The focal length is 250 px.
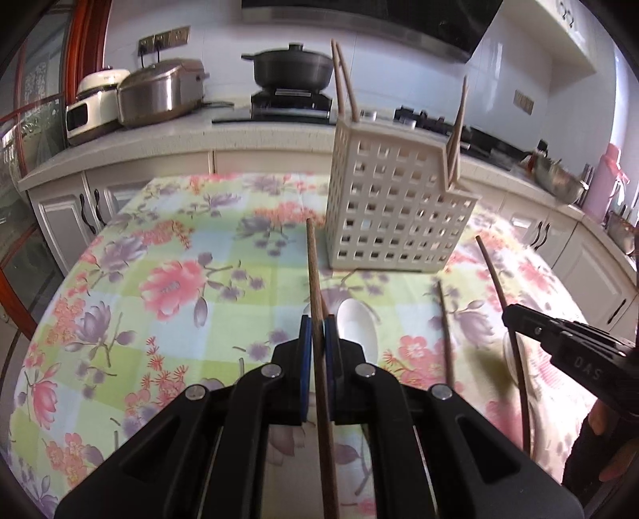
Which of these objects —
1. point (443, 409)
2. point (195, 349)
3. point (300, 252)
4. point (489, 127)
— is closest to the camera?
point (443, 409)

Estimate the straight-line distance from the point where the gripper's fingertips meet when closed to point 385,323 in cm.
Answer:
10.6

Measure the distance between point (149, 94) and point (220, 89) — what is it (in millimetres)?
401

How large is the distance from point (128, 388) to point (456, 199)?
1.099ft

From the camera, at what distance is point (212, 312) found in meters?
0.202

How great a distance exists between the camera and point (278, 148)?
42.0 cm

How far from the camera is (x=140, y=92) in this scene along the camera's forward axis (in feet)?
1.382

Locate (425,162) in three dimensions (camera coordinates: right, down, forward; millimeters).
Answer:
(90, -85, 183)

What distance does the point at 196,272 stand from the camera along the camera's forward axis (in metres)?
0.238

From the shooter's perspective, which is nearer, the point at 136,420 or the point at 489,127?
the point at 136,420

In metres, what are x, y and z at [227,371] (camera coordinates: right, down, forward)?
(-0.069, 0.081, 0.164)

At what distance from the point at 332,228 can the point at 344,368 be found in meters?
0.180

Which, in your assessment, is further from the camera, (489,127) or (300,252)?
(489,127)

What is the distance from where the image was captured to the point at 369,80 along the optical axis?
78.9 cm

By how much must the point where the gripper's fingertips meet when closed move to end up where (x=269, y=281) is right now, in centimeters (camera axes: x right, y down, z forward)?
(-4.9, -1.7, 11.0)

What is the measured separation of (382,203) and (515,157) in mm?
1030

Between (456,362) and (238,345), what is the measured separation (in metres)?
0.190

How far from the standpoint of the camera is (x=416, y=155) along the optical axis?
17.9cm

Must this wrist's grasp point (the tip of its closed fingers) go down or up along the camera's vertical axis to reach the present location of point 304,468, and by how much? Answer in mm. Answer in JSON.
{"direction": "down", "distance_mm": 96}

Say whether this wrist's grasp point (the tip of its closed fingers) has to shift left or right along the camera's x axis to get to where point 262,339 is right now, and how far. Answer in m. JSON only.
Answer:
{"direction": "left", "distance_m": 0.046}

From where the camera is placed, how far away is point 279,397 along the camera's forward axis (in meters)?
0.071

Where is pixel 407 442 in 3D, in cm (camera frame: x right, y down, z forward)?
(2.3, 4.6, 4.8)

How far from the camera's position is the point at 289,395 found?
0.072 m

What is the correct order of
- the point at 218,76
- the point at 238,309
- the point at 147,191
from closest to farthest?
the point at 238,309 < the point at 147,191 < the point at 218,76

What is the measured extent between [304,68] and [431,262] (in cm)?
56.6

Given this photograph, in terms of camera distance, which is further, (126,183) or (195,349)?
(126,183)

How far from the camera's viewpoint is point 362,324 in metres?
0.188
